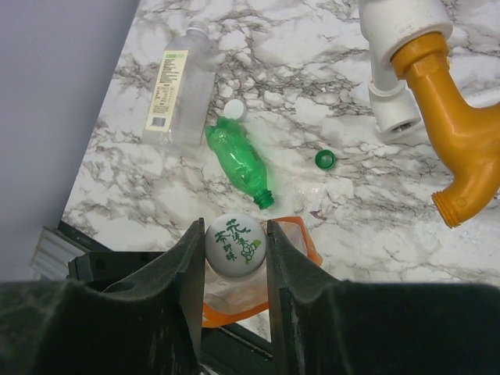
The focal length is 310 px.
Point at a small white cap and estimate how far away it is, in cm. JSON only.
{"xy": [235, 108], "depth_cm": 53.0}
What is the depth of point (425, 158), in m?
0.421
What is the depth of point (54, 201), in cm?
67.6
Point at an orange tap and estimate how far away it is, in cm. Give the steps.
Position in the image: (464, 132)
Opposite edges: (430, 33), (483, 208)
Apparent size = √((483 − 430)² + (208 − 33)²) = 183 px
Actual size ≈ 9.1 cm
Distance from the camera = focal length × actual size ÷ apparent size = 310 × 9.1 ÷ 183 = 15.4 cm
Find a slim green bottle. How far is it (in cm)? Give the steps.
Position in the image: (242, 164)
Opposite edges: (217, 122), (268, 206)
Apparent size = √((268 − 217)² + (206 − 122)²) = 98 px
Actual size ≈ 15.6 cm
Distance from the camera = focal length × actual size ÷ apparent size = 310 × 15.6 ÷ 98 = 49.3 cm
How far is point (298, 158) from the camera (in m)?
0.488
